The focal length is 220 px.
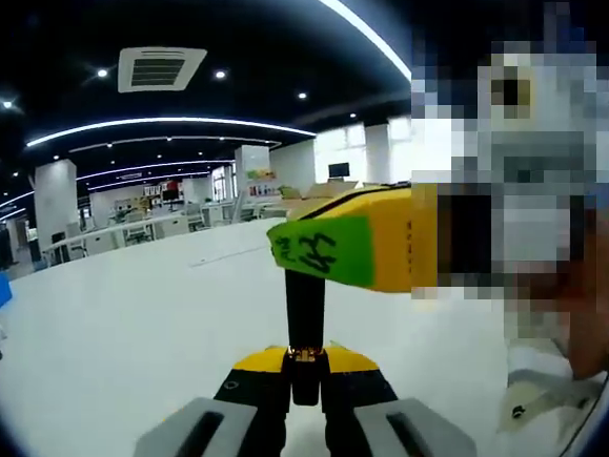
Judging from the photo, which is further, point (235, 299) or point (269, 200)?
point (269, 200)

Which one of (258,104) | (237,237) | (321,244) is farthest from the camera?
(258,104)

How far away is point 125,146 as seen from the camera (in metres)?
3.805

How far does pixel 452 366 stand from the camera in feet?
0.435

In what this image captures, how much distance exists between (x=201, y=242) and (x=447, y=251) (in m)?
0.809

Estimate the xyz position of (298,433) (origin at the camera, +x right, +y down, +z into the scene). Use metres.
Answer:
(-0.004, 0.132, 0.097)

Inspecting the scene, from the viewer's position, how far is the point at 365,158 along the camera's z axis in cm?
476.5

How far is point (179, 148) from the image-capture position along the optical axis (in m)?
5.173

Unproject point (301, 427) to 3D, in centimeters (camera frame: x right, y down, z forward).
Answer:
(-0.2, 13.1, 10.2)

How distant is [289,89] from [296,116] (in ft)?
3.851

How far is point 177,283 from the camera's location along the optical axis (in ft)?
1.199

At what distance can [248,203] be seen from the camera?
4.357 meters

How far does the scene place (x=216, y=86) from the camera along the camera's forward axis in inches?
110.46

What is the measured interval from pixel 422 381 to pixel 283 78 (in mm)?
3800

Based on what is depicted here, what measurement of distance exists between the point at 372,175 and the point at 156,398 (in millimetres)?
5021

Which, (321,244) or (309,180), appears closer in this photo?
(321,244)

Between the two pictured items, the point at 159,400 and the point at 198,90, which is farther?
the point at 198,90

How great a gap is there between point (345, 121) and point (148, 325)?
554.2 centimetres

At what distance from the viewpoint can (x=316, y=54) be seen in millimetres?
2348

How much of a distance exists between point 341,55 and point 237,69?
1.480 m

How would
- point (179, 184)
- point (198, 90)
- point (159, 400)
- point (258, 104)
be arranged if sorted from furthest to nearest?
point (179, 184)
point (258, 104)
point (198, 90)
point (159, 400)

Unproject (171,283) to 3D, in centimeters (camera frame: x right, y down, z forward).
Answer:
(-25.9, 10.3, 36.7)

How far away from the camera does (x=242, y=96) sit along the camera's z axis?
10.815 ft
